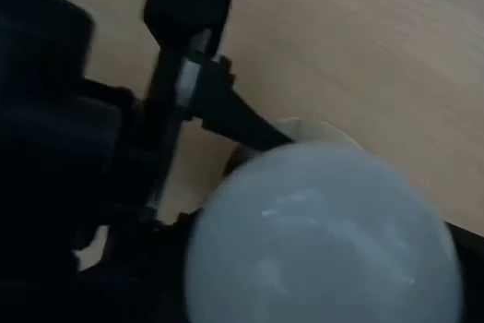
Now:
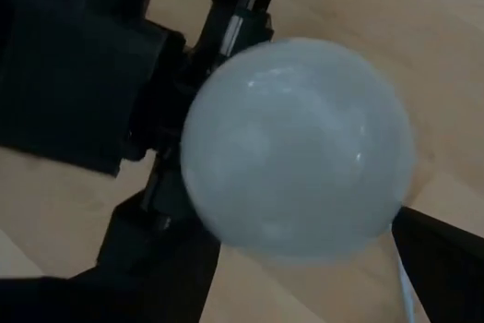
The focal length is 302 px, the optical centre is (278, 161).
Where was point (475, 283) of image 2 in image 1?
on the gripper
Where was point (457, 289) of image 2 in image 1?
on the gripper
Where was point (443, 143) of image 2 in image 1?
[404, 176]
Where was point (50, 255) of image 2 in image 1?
out of view
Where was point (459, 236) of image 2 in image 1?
on the gripper
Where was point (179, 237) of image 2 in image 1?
on the gripper
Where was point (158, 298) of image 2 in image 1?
on the gripper
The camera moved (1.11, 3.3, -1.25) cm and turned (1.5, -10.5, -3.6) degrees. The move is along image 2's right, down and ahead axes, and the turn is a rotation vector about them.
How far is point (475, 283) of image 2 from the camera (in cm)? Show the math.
Same point in image 1: it moves with the camera, so can't triangulate
Depth by eye ~ 6.7 cm
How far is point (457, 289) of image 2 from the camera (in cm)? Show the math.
Same point in image 1: it moves with the camera, so can't triangulate
Depth by eye ~ 7.3 cm
